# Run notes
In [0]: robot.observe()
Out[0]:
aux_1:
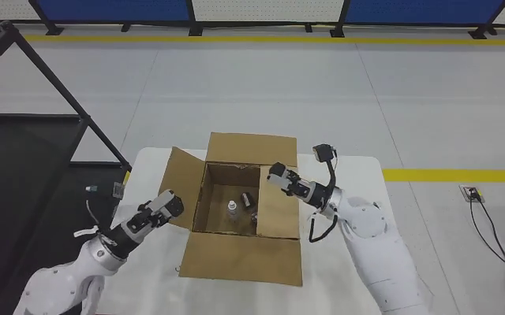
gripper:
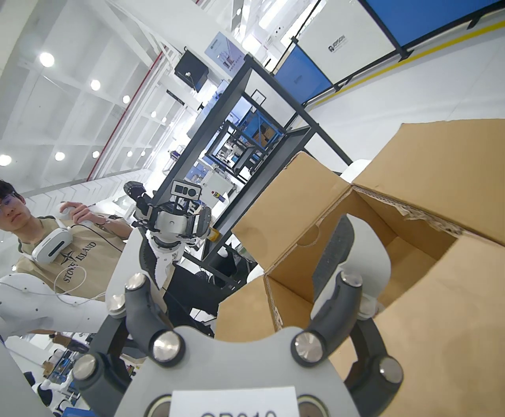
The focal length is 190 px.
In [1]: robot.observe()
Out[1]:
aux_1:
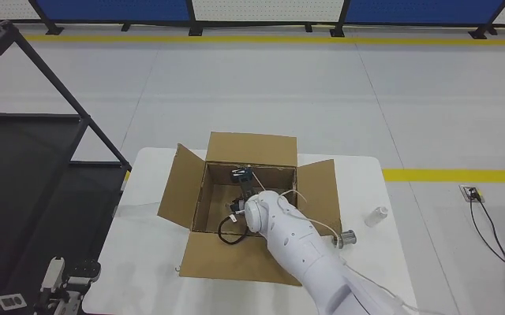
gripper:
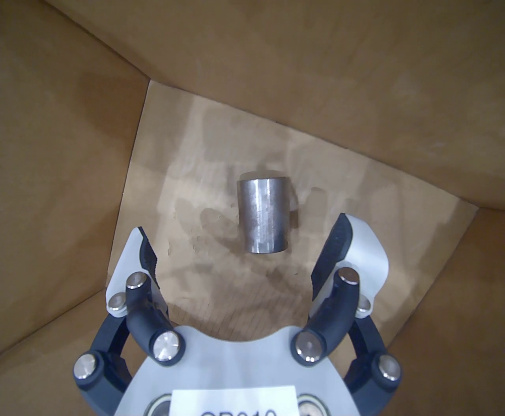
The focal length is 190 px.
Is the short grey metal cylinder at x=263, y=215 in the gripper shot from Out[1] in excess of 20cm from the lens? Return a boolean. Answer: false
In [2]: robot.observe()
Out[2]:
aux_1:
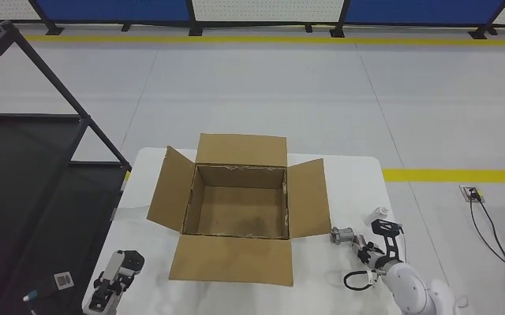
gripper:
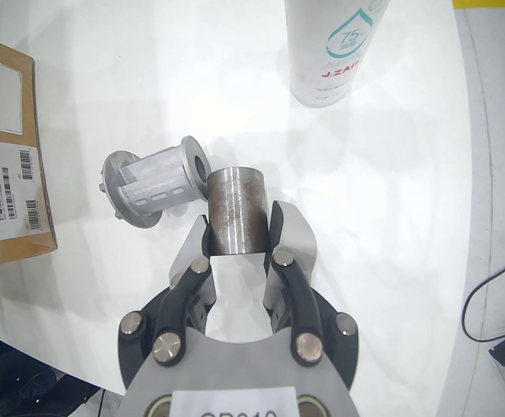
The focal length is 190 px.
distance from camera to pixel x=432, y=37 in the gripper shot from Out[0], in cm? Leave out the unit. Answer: 152.9
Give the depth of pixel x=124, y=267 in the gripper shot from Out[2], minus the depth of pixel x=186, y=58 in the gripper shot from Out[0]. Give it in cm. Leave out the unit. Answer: -322.8
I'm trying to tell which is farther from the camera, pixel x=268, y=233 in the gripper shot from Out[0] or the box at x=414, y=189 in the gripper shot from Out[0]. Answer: pixel x=268, y=233 in the gripper shot from Out[0]
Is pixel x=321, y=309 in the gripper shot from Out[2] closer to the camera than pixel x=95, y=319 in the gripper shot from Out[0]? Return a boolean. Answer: true
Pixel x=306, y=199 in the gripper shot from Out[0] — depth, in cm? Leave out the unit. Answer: 35.1
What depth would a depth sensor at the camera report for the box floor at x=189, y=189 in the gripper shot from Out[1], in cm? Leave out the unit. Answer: 17.0
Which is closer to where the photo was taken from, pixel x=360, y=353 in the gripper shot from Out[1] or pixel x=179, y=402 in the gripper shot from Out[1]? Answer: pixel x=179, y=402 in the gripper shot from Out[1]
